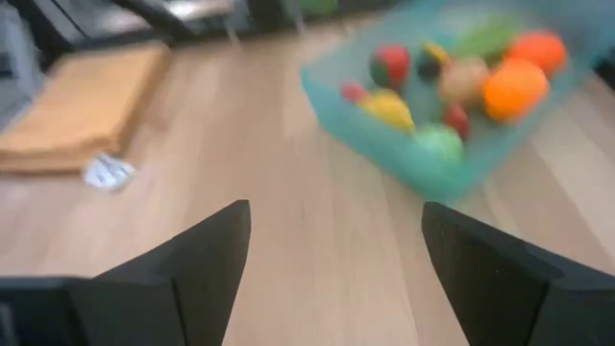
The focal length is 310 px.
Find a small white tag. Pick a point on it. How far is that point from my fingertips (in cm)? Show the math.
Where the fingertips would meet: at (337, 222), depth ≈ 10.9 cm
Small white tag: at (108, 173), depth ≈ 34.8 cm
Forward = object depth - fingertip depth = 34.8 - 10.9 = 23.9 cm
Right of the fingertips ≈ -23.4 cm
Down from the fingertips ≈ -1.4 cm
Distance = √(forward² + right² + down²) = √(23.9² + (-23.4)² + (-1.4)²) = 33.5 cm
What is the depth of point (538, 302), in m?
0.059
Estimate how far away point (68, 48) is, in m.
0.519
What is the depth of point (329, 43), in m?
0.453
